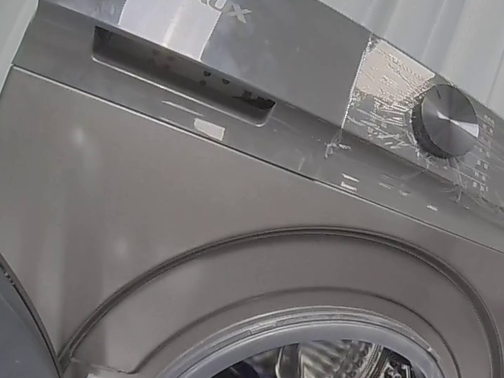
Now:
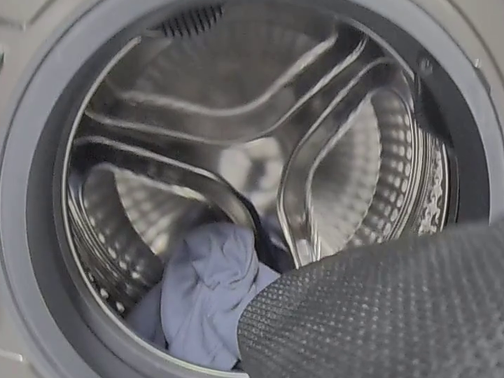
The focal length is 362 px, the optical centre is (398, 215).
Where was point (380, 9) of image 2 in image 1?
[366, 339]
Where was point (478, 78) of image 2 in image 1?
[430, 357]
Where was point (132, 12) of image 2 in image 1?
[212, 369]
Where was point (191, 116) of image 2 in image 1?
hidden
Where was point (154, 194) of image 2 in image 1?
hidden
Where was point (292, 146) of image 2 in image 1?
hidden
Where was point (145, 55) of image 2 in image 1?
hidden
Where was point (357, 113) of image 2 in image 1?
hidden
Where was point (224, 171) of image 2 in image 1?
hidden
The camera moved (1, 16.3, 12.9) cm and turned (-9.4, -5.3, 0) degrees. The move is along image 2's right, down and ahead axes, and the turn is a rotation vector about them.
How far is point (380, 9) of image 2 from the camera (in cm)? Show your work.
Match in image 1: (366, 339)
Lens distortion: too large to triangulate
Depth ≈ 17.6 cm
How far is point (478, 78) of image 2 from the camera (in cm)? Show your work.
Match in image 1: (430, 357)
Lens distortion: too large to triangulate
Depth ≈ 21.3 cm
